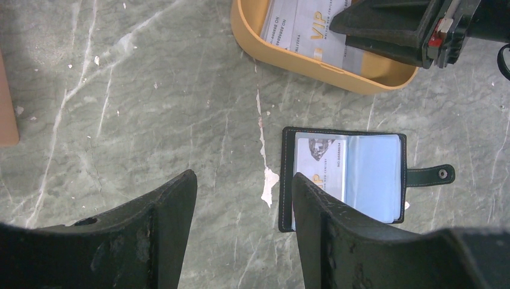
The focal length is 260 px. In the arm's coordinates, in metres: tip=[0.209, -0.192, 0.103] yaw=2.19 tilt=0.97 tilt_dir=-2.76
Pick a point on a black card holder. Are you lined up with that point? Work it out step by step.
Black card holder: at (434, 176)
Where the gripper would land if it went straight down: (213, 168)
Offset right in the picture: about 0.272 m
Offset up in the picture: about -0.008 m
Picture right, in the arm's axes = (cos(yaw), sin(yaw)) = (cos(2.19), sin(2.19)) = (-0.580, 0.814)
Picture up, in the arm's axes = (-sin(yaw), cos(yaw)) = (-0.814, -0.580)
Move = offset right * picture right + offset up * picture up = 0.272 * (-0.580, 0.814) + (-0.008) * (-0.814, -0.580) = (-0.151, 0.226) m
Target = tip + move = (0.209, -0.192) + (-0.151, 0.226) = (0.058, 0.034) m
Distance to move = sqrt((-0.151)^2 + 0.226^2) = 0.272 m
Lined up (within 0.02 m)? 0.272 >= 0.02, so no
